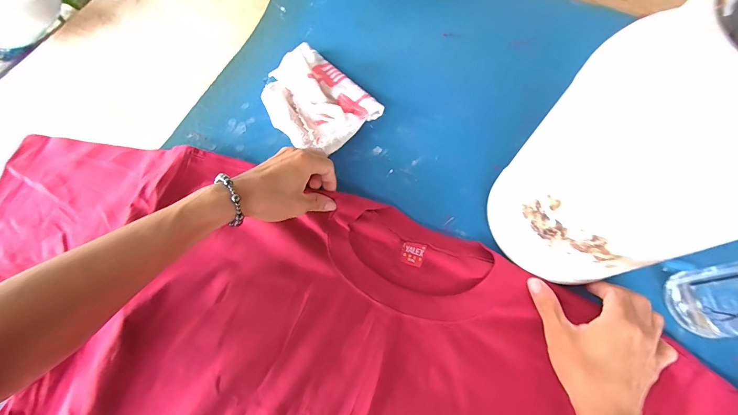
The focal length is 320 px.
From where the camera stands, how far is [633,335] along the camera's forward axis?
27.1 cm

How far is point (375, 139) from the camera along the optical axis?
0.427 m

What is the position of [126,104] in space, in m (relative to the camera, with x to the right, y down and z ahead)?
(-0.472, -0.201, 0.620)

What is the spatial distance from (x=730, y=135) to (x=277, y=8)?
55.0 cm

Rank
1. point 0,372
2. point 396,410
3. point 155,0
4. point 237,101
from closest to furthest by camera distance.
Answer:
1. point 0,372
2. point 396,410
3. point 237,101
4. point 155,0

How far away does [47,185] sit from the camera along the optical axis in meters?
0.394

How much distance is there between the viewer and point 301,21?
1.639 feet

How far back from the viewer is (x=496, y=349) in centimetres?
32.3

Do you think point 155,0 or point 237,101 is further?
point 155,0

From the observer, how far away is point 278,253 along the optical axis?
365 millimetres

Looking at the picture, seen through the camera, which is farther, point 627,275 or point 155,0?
point 155,0

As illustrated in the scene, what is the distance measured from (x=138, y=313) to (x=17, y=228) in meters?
0.196

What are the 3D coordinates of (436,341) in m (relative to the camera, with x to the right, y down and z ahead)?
(0.069, 0.137, 0.326)

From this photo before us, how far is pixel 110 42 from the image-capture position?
0.523 m

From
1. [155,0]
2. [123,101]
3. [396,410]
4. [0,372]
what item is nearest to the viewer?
[0,372]

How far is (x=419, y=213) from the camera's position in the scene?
0.386 m

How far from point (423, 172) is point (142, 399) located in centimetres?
38.1

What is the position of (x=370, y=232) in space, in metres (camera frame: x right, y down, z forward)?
(0.002, 0.029, 0.367)

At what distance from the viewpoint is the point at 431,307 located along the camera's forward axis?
33.8 centimetres

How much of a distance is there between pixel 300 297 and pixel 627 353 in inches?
11.88

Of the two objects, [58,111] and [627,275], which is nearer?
[627,275]

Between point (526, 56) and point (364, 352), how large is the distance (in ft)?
1.535

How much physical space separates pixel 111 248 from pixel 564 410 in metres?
0.426
